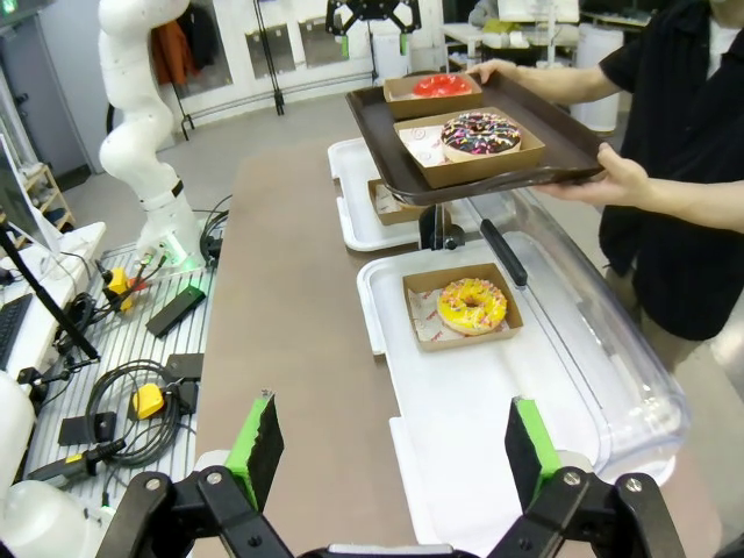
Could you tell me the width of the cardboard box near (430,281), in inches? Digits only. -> 5.9
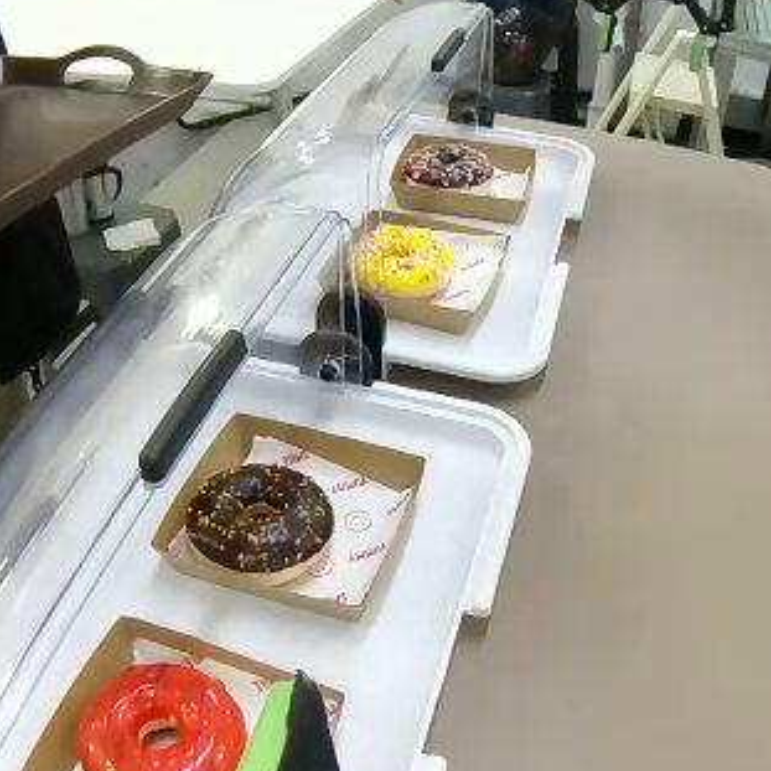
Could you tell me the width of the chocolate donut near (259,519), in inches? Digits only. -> 3.6
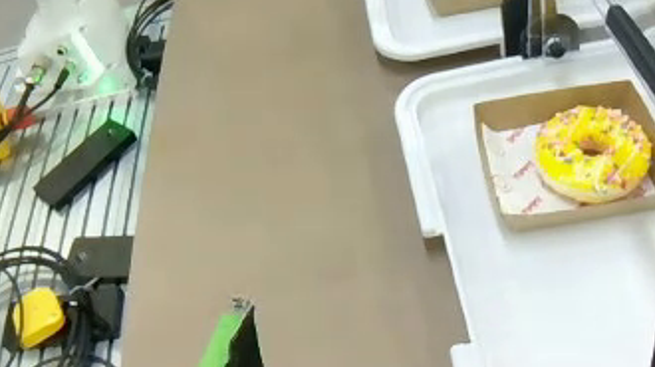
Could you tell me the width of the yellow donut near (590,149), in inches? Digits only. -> 3.6
